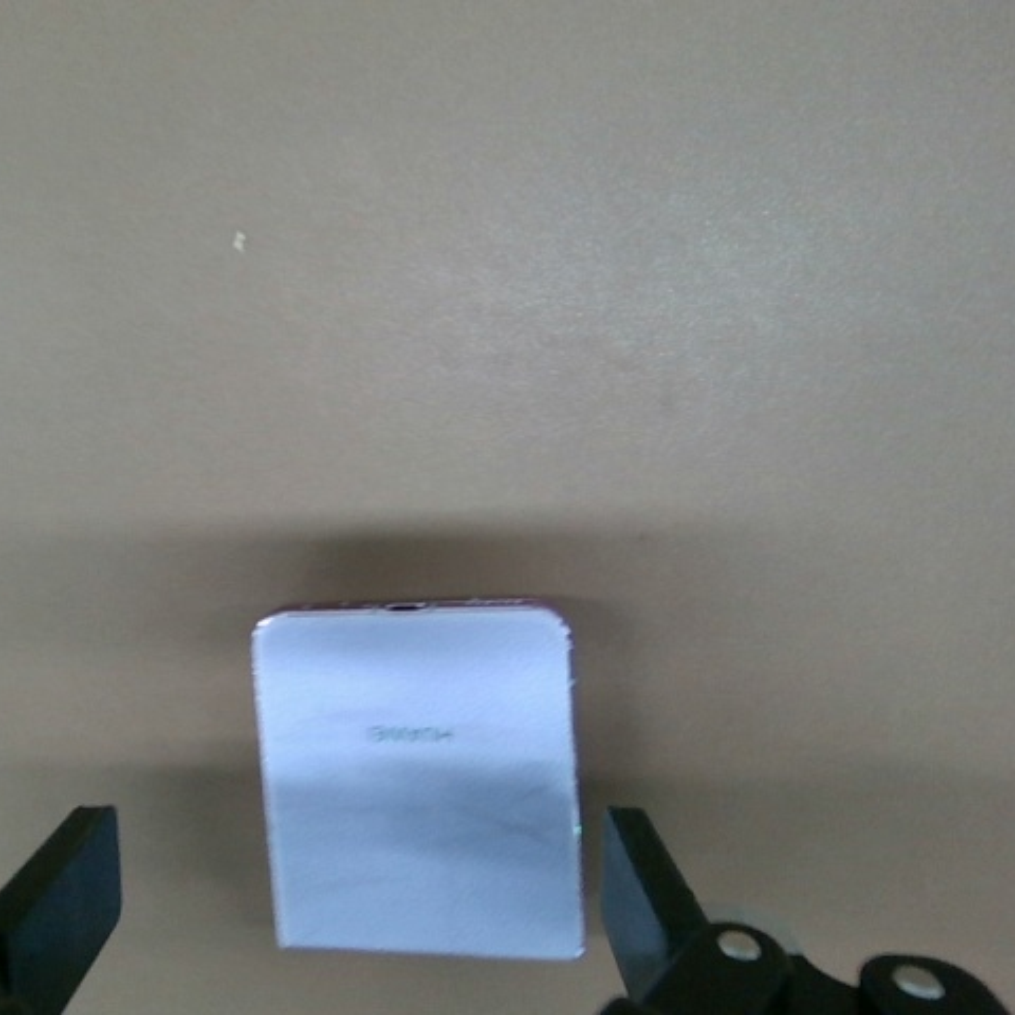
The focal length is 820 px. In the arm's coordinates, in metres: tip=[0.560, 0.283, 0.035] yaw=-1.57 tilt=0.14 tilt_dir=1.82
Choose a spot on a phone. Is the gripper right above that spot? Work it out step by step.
Phone: at (417, 720)
Where the gripper would land: (383, 769)
Offset right in the image ≈ 0.008 m
Offset up in the image ≈ 0.013 m
Image right, in the arm's axes = (cos(yaw), sin(yaw)) = (cos(-1.57), sin(-1.57)) = (0.001, -1.000)
Image up, in the arm's axes = (-sin(yaw), cos(yaw)) = (1.000, 0.001)
Move = offset right × image right + offset up × image up = 0.008 × (0.001, -1.000) + 0.013 × (1.000, 0.001) = (0.013, -0.008) m
Target = tip + move = (0.560, 0.283) + (0.013, -0.008) = (0.573, 0.275) m
Distance to move = √(0.013² + (-0.008)²) = 0.015 m
Lined up (within 0.02 m)? 0.015 < 0.02, so yes
